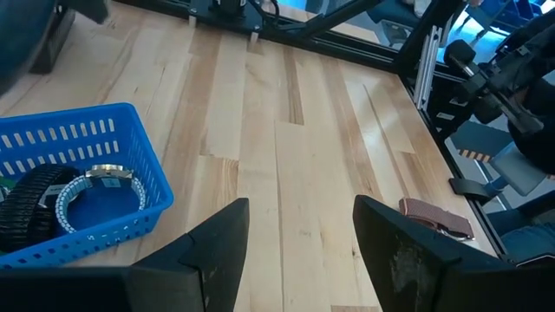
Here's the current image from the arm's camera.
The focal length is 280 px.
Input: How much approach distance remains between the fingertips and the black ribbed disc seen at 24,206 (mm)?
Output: approximately 67 mm
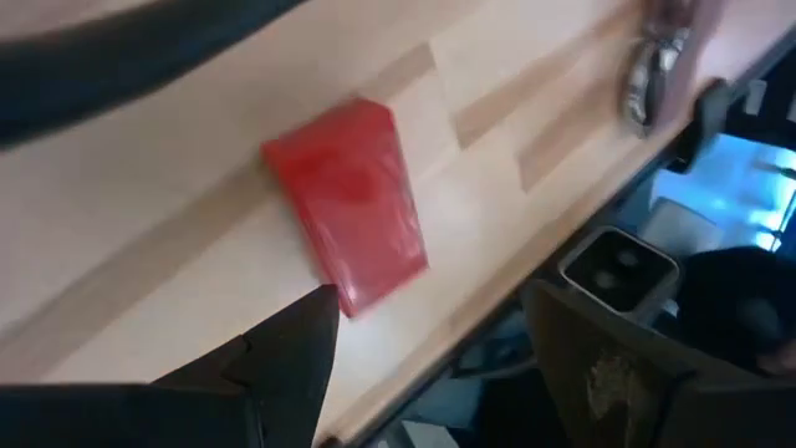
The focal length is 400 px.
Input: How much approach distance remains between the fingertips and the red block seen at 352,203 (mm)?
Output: approximately 15 mm
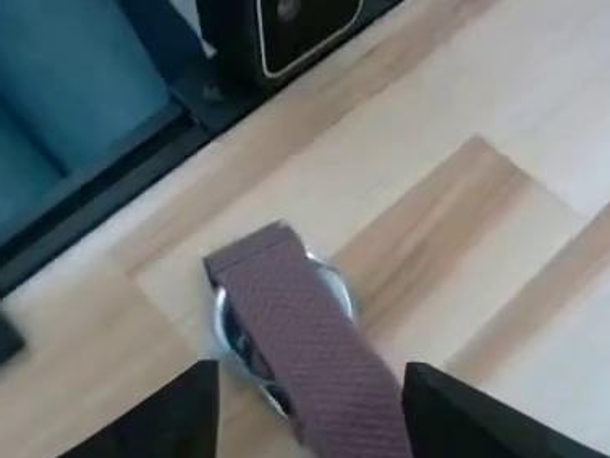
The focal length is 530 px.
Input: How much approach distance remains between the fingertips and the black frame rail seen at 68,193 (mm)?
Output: approximately 67 mm
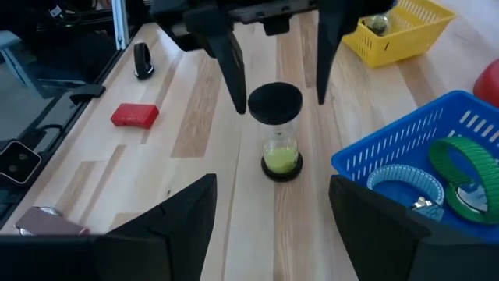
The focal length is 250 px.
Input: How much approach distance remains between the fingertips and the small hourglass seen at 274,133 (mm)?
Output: approximately 126 mm
